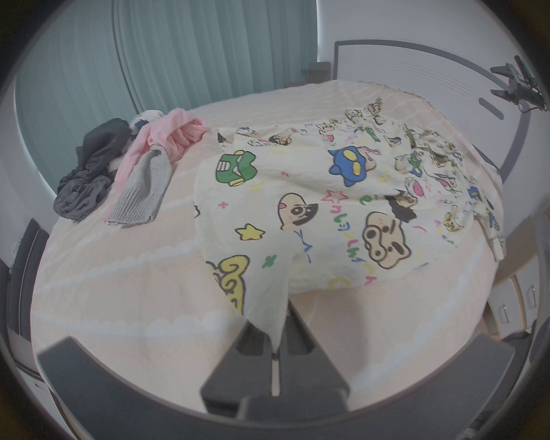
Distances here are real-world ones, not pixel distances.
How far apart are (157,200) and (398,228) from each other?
293 millimetres

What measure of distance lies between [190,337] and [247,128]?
31.5 cm

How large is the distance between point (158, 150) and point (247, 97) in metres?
0.896

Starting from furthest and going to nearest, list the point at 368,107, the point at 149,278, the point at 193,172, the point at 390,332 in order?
1. the point at 368,107
2. the point at 193,172
3. the point at 149,278
4. the point at 390,332

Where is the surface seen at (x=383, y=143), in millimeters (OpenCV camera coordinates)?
(217, -153, 236)

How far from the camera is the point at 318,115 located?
378 mm

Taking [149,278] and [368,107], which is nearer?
[149,278]

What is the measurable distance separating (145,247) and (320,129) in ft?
1.164

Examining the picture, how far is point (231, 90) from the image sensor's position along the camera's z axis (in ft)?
3.392

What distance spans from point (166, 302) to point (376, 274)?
177 millimetres

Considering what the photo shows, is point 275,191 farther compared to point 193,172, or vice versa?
point 193,172

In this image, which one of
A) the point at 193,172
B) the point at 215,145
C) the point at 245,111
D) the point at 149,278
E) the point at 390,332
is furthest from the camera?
the point at 245,111

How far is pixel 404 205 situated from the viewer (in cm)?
13.4

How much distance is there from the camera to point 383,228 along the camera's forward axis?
11.2 cm

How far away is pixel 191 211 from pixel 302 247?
0.140 m

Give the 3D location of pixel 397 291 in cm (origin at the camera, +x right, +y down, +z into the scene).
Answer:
(9.7, 5.6, 8.9)

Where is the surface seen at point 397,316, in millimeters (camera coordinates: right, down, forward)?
(93, 73, 79)

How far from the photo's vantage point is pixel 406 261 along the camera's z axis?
9.8cm

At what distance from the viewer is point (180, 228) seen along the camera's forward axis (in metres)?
0.154

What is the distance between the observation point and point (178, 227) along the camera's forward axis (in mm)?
154

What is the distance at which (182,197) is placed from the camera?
186mm

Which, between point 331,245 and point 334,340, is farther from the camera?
point 331,245

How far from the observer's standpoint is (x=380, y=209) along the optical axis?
131 mm
